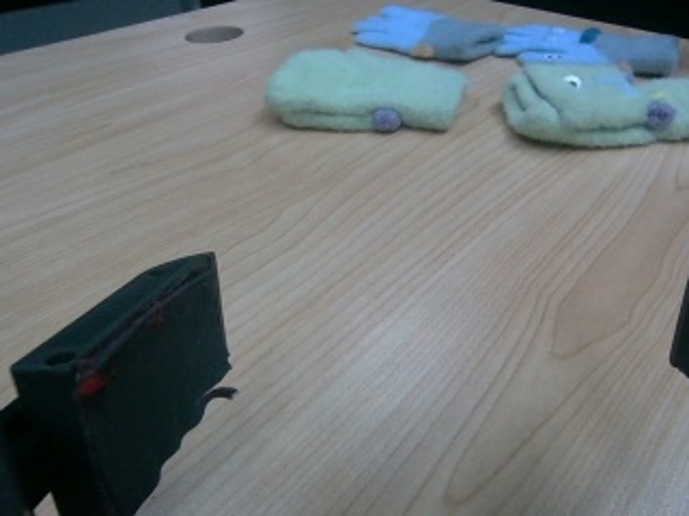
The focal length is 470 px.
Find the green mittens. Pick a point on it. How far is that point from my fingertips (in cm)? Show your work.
Where the fingertips would meet: at (444, 289), depth ≈ 11.4 cm
Green mittens: at (369, 91), depth ≈ 26.9 cm
Forward = object depth - fingertip depth = 26.9 - 11.4 = 15.5 cm
Right of the fingertips ≈ -3.0 cm
Down from the fingertips ≈ -10.4 cm
Total distance = √(forward² + right² + down²) = √(15.5² + (-3.0)² + (-10.4)²) = 18.9 cm
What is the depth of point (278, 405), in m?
0.14
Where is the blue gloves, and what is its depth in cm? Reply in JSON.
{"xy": [429, 33], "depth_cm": 36.7}
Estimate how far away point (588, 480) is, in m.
0.12
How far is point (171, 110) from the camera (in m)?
0.29
